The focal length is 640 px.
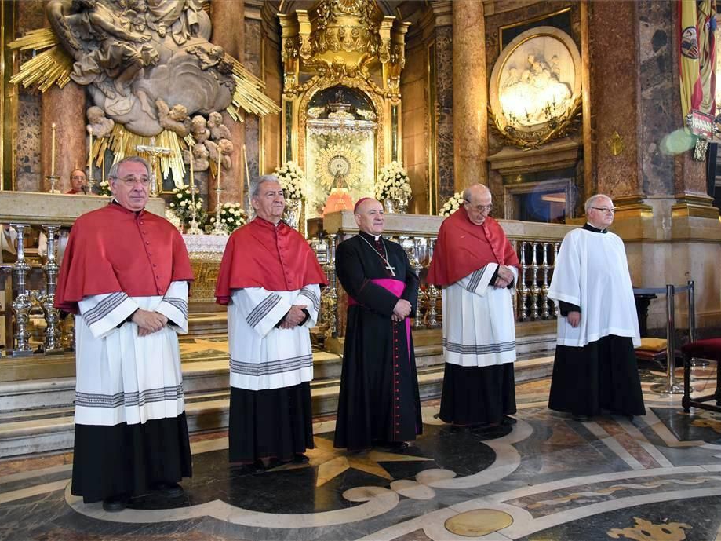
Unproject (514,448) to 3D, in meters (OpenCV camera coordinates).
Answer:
(1.05, 1.22, 4.37)

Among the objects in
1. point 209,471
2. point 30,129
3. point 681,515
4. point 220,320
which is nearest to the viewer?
point 681,515

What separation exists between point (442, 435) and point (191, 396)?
2.01 meters

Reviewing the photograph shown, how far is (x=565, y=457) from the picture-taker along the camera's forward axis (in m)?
4.16

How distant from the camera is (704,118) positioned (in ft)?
31.3

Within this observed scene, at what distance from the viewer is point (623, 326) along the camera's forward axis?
519cm

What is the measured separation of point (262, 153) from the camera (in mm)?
12519

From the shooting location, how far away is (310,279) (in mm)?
4133

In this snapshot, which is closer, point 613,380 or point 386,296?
point 386,296

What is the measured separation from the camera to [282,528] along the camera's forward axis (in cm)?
306

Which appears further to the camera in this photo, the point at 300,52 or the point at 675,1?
the point at 300,52

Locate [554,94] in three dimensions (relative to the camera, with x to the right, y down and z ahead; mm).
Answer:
(3476, -3152, 11431)

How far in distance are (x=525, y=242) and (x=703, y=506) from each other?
4445 millimetres

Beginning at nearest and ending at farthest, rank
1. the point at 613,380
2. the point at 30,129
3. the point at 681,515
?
the point at 681,515 < the point at 613,380 < the point at 30,129

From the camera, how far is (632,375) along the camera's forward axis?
5.12 m

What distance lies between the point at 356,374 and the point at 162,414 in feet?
4.56

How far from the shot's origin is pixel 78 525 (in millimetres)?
3120

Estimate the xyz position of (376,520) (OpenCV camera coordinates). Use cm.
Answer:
(8, 122, 311)

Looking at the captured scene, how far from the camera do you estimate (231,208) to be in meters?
9.94

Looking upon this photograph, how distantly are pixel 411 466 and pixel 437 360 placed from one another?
2526 millimetres

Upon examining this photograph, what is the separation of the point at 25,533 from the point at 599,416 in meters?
4.18

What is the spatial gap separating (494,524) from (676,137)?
8126mm

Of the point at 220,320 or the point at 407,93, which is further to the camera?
the point at 407,93
